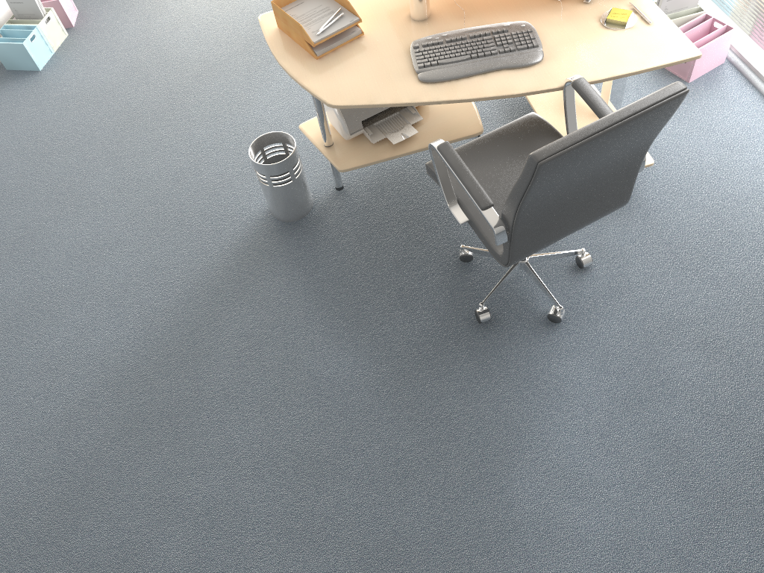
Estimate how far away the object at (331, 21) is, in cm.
257.3
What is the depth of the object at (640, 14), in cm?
247.7
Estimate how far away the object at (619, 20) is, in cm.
246.5
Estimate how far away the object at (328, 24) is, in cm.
255.5
